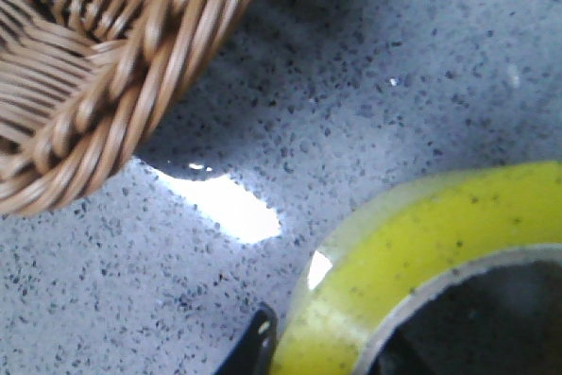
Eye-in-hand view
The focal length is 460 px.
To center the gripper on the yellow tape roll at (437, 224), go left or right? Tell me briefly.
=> From what I can see, right.
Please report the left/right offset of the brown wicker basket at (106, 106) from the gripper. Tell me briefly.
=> Should be 41 mm to the left.
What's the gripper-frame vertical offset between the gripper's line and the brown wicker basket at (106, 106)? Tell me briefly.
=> Should be 59 mm up.
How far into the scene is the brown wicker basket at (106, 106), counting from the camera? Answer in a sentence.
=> The camera is 93 mm from the brown wicker basket at (106, 106).
